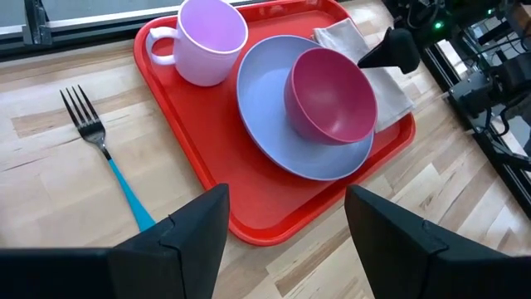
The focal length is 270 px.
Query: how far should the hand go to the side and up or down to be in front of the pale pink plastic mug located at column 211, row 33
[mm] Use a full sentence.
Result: In its own frame, the gripper should go toward the pale pink plastic mug located at column 211, row 33 by 90 mm left and 83 mm up.
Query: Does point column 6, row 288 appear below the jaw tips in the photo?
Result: Yes.
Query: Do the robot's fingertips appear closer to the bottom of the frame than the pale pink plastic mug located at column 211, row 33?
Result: Yes.
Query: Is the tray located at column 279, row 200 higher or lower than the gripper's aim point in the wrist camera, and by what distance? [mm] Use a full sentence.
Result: In the tool frame, the up-or-down offset from the tool line to the tray located at column 279, row 200 is 144 mm down.
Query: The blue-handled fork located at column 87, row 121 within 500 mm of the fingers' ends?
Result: Yes
